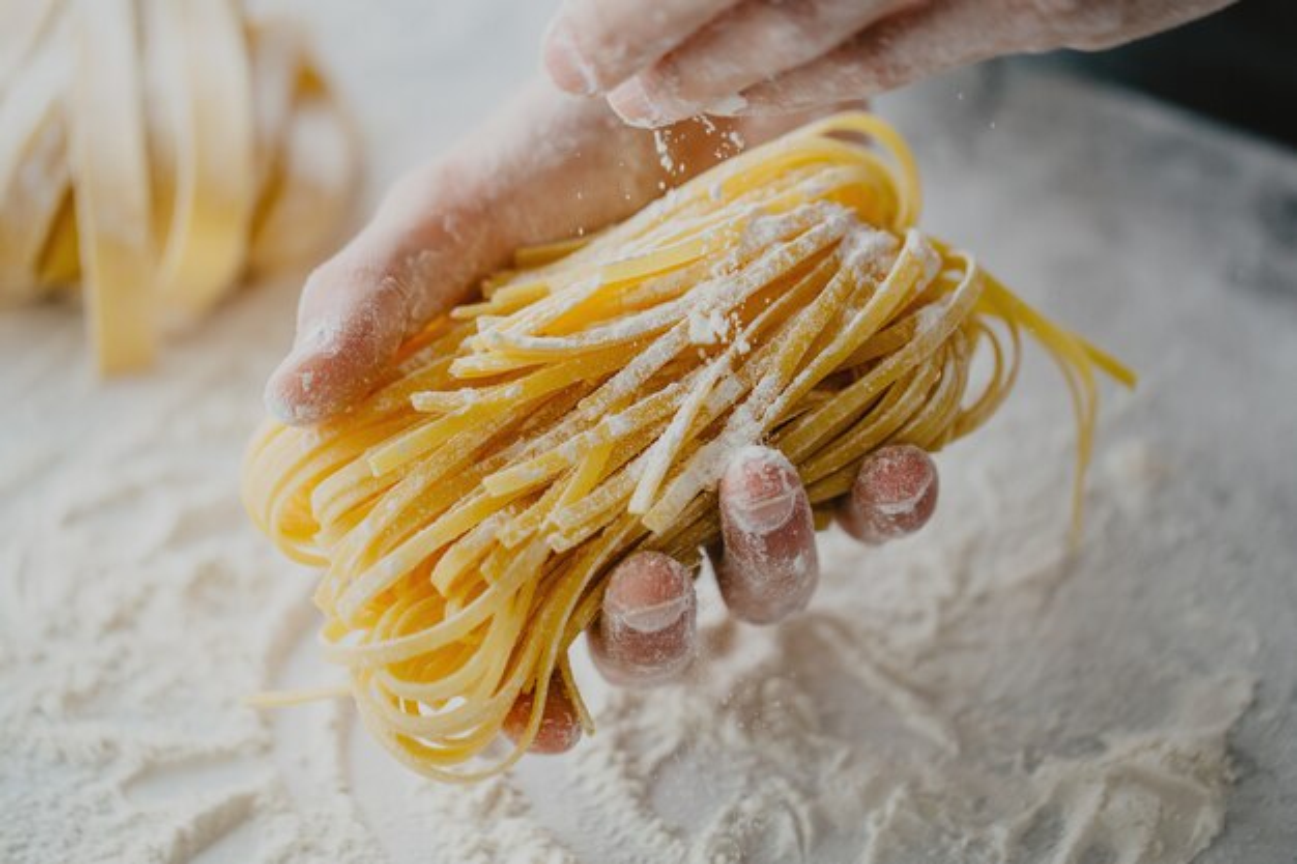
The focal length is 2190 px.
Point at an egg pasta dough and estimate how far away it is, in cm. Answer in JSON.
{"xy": [630, 419], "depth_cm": 38.1}
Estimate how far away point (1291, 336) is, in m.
0.514
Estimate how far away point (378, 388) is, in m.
0.396
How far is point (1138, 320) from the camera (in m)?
0.521
